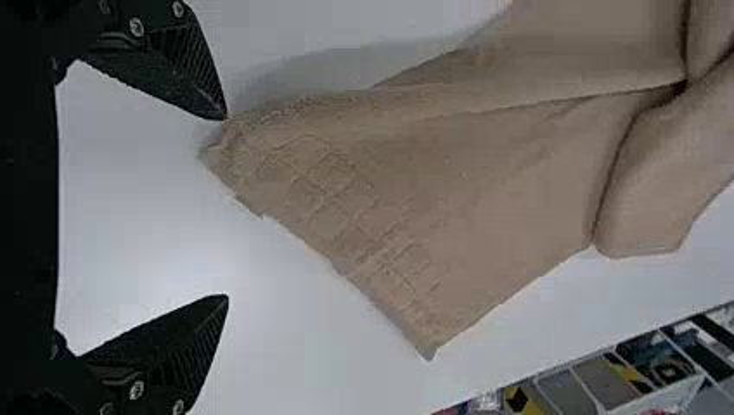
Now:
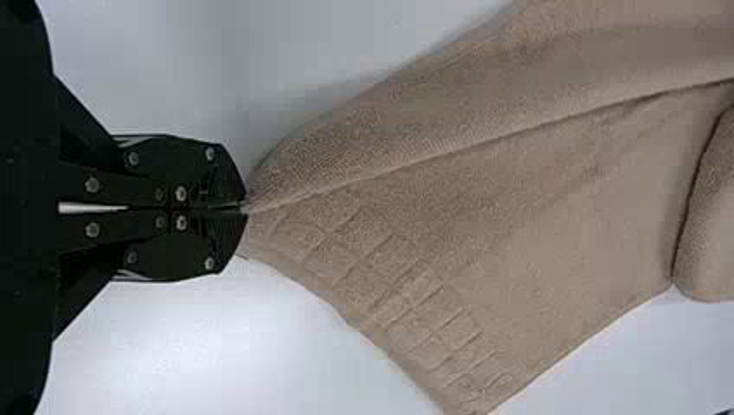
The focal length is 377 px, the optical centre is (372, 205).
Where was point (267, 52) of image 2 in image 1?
[247, 76]
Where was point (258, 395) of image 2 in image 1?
[249, 348]
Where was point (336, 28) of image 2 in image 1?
[306, 53]
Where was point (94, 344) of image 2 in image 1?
[113, 315]
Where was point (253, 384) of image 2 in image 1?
[245, 340]
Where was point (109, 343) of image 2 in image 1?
[126, 314]
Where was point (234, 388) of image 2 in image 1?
[229, 344]
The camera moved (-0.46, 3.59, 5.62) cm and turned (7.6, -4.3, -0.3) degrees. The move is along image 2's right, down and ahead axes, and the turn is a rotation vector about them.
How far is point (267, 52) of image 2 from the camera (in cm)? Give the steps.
Match in image 1: (247, 76)
Lens distortion: small
Without the rotation = (247, 76) rotated by (-7.6, 4.3, 0.3) degrees = (282, 131)
Disparity in y = 131 - 52 = 79 px
Pixels from centre = 131 - 205 = -74 px
Depth = (focal length * move down - pixels from centre * move ahead) / disparity = (377 * 3.59 - (-74) * 5.62) / 79 = (1353.43 - (-415.88)) / 79 = 1769.31 / 79 = 22.4 cm
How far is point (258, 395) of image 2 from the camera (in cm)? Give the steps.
Match in image 1: (249, 348)
Lens distortion: small
Without the rotation = (249, 348) rotated by (-7.6, 4.3, 0.3) degrees = (272, 404)
Disparity in x = 272 - 258 = 14 px
Pixels from centre = 272 - 372 = -100 px
Depth = (focal length * move right - pixels from centre * move ahead) / disparity = (377 * (-0.46) - (-100) * 5.62) / 14 = (-173.42 - (-562)) / 14 = 388.58 / 14 = 27.8 cm
